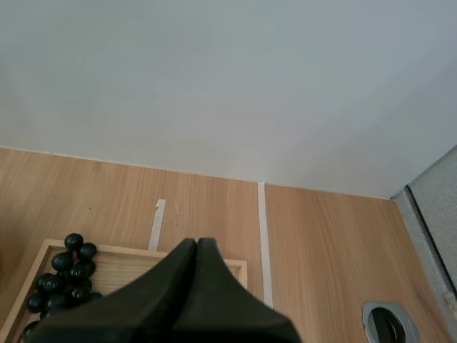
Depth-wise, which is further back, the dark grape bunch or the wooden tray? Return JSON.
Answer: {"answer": "wooden tray"}
